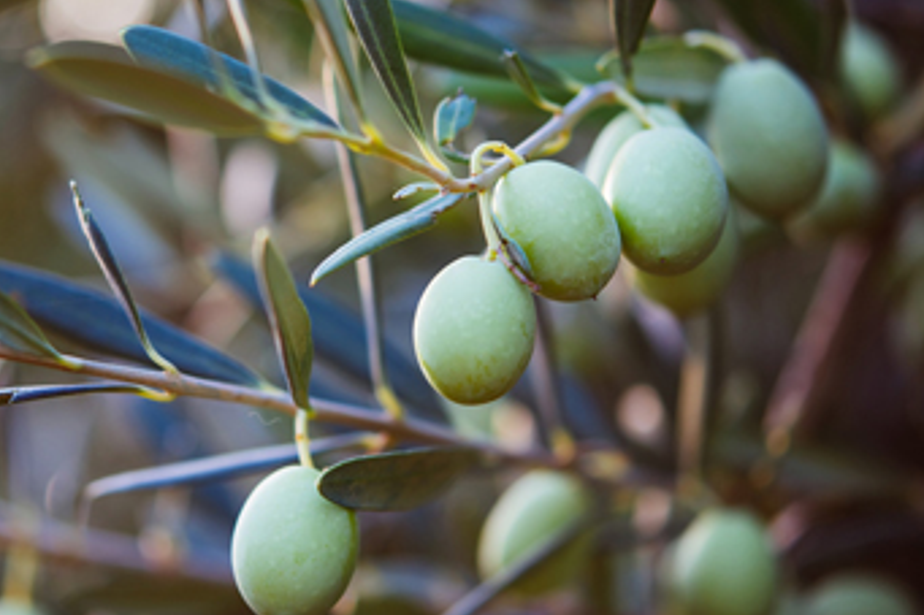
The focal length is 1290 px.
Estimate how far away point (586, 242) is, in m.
0.159
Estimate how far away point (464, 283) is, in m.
0.164
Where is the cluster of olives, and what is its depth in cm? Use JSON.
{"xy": [632, 223], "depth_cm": 16.8}
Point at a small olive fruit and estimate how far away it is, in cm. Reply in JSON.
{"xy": [294, 548], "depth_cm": 17.3}
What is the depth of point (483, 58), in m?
0.209
